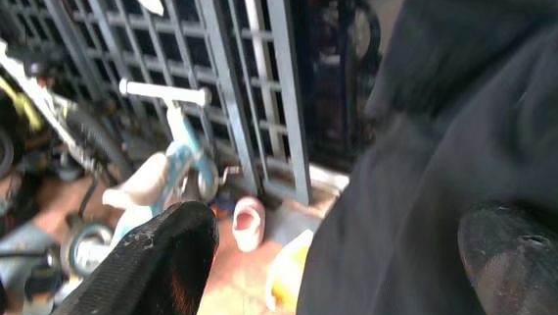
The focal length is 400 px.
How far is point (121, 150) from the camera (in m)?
1.14
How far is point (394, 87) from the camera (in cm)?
14.1
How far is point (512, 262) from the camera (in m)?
0.08
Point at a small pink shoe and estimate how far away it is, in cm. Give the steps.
Pixel: (249, 217)
Endpoints: (246, 251), (251, 197)
Size in pixels = sqrt((251 - 246)^2 + (251 - 197)^2) = 54 px
True size: about 16.0 cm
Distance = focal length * true size / size in pixels = 400 * 16.0 / 54 = 118.5 cm
